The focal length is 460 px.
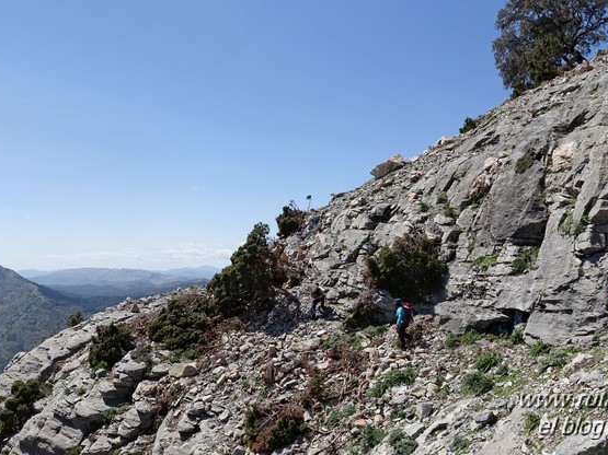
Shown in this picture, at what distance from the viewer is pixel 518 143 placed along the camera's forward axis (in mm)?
21401

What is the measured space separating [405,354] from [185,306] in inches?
562

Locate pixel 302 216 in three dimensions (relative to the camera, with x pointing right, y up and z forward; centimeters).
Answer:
(-2, 81, 3255)

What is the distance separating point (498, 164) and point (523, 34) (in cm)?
2410

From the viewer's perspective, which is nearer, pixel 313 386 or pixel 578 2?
pixel 313 386

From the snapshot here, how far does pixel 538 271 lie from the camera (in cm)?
1659

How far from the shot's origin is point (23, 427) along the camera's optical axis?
76.2 feet

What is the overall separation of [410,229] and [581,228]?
7768 mm

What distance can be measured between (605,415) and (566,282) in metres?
7.20

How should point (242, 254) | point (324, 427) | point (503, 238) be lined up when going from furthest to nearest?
point (242, 254) > point (503, 238) > point (324, 427)

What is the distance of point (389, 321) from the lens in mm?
19722

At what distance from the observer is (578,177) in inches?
677

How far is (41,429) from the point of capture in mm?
21623

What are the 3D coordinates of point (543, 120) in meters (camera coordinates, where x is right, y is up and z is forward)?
(11.68, 5.19, 21.56)

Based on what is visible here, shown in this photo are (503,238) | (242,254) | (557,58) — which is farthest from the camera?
(557,58)

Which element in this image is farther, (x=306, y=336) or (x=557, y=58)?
(x=557, y=58)

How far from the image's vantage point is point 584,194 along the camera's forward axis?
54.2ft

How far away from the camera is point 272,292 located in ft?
78.2

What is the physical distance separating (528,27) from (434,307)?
30784 mm

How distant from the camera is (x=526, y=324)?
16.0m

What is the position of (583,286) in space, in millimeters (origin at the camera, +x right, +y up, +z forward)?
(9476, -1990, 14937)

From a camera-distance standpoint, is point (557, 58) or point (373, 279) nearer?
point (373, 279)

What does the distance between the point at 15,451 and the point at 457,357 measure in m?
20.5
